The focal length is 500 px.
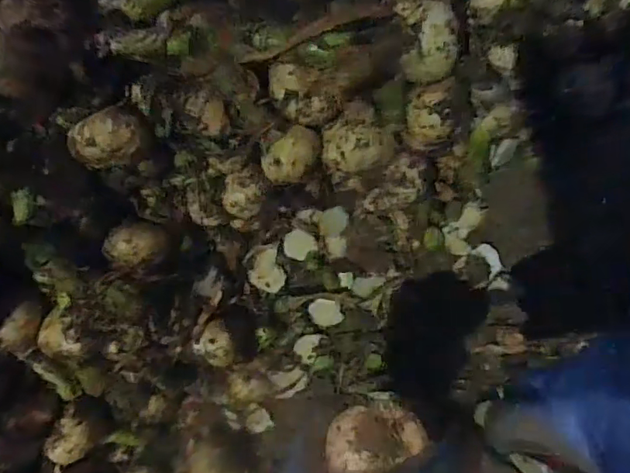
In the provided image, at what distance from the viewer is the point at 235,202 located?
1.303 ft

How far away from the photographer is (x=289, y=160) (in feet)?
1.181

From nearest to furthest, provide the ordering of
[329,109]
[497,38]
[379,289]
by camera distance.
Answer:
[329,109] → [497,38] → [379,289]

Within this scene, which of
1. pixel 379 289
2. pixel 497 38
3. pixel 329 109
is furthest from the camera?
pixel 379 289

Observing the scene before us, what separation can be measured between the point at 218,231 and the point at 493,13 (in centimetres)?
30.0

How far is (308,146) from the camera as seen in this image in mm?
368

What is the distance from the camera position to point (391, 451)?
234 millimetres

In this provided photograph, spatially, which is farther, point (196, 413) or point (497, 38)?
point (196, 413)

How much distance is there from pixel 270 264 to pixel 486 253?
20.4 centimetres

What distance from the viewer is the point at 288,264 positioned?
497mm

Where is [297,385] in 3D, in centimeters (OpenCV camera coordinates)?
(-1.8, 14.7, 49.1)

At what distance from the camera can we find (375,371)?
1.574 feet

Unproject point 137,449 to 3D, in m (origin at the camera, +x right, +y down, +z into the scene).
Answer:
(-0.179, 0.215, 0.502)

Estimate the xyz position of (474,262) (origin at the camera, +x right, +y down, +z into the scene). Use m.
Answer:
(0.145, 0.024, 0.453)

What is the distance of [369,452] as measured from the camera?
9.23 inches

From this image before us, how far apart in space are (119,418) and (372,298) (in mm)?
279

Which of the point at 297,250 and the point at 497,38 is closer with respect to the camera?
the point at 497,38

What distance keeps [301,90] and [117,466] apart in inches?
16.16

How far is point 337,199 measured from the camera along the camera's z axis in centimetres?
47.8

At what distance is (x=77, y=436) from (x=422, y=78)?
16.80 inches

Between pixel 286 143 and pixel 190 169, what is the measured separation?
9.7 cm

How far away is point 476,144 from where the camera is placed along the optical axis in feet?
1.377
